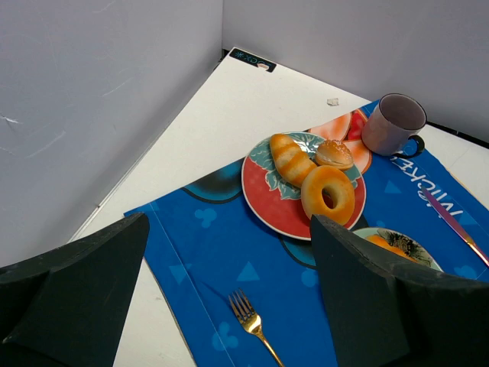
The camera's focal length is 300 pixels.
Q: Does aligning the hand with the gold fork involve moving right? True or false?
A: True
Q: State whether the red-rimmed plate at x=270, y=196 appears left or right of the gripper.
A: right
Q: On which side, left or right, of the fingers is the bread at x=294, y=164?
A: right
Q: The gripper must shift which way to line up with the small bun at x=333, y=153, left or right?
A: right
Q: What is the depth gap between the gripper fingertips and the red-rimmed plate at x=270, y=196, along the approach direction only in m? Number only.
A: 0.228
